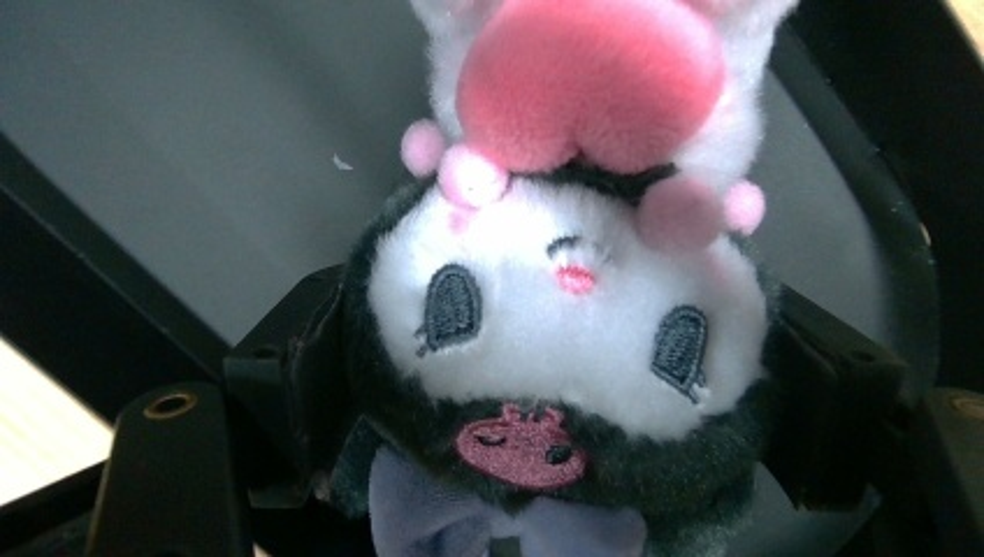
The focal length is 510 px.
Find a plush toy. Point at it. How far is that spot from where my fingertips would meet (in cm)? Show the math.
Where the fingertips would meet: at (531, 307), depth ~ 11.2 cm
Plush toy: at (558, 291), depth ~ 5.8 cm
Ahead = object depth - fingertip depth = 5.8 - 11.2 = -5.4 cm
Right of the fingertips ~ -0.1 cm
Down from the fingertips ~ -0.5 cm
Straight-line distance = sqrt(ahead**2 + right**2 + down**2) = sqrt((-5.4)**2 + (-0.1)**2 + (-0.5)**2) = 5.4 cm
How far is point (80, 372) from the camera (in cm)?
9.1
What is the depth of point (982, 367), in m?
0.116
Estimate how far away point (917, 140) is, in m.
0.106
